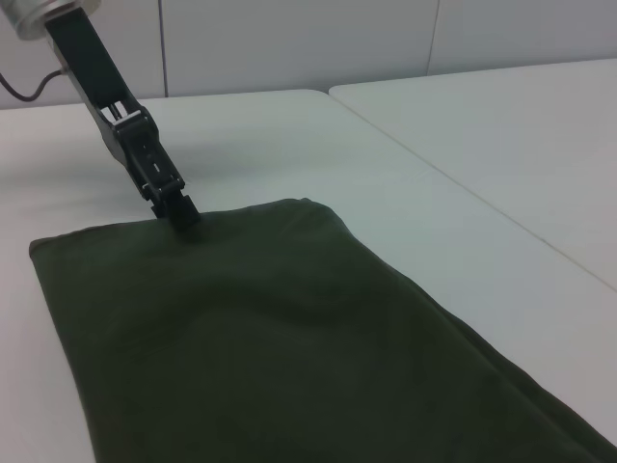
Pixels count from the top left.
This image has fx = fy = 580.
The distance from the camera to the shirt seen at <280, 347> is 332 millimetres.
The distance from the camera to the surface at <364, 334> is 356 millimetres.
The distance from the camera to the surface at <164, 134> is 620 millimetres.
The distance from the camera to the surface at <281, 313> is 355 millimetres.
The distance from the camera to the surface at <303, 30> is 760 millimetres.
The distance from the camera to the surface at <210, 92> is 744 millimetres.
